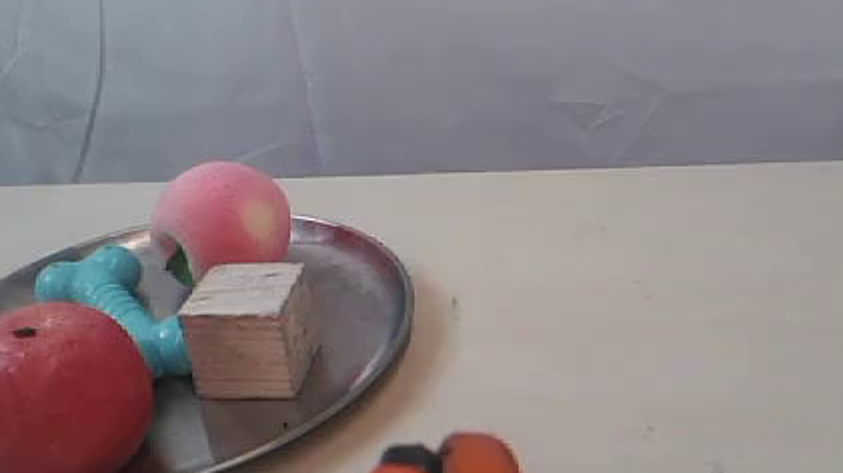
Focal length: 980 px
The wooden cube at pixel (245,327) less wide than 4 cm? No
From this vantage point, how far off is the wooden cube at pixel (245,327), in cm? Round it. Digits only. 47
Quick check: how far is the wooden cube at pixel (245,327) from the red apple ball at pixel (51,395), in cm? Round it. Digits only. 9
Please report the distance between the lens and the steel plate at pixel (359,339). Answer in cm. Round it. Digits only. 53
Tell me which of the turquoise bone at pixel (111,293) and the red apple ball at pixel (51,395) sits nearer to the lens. red apple ball
